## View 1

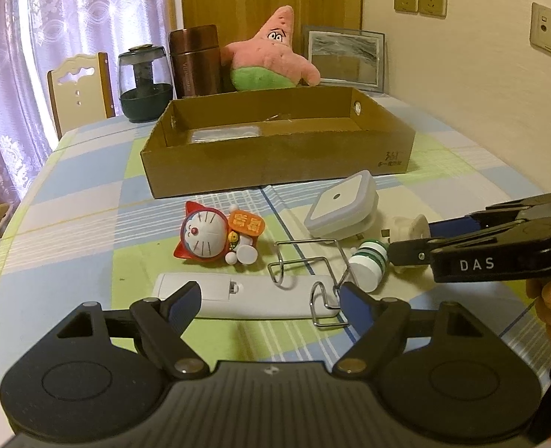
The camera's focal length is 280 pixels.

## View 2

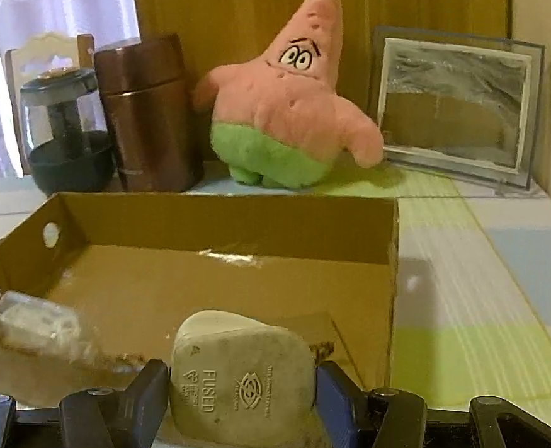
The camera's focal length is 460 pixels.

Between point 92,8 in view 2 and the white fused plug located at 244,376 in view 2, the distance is 149.5 cm.
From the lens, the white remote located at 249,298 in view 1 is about 19.7 cm away.
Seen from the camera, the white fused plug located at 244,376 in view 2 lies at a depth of 12.9 cm.
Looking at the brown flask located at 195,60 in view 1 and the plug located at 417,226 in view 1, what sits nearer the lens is the plug.
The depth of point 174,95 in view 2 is 53.0 cm.
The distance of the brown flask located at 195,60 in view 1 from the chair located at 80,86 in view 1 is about 85.5 cm.
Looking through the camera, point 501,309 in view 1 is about 18.0 cm away.
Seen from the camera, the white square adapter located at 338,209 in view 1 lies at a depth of 22.3 cm.
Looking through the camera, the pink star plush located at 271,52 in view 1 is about 50.8 cm away.
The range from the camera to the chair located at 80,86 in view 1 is 89.1 cm.
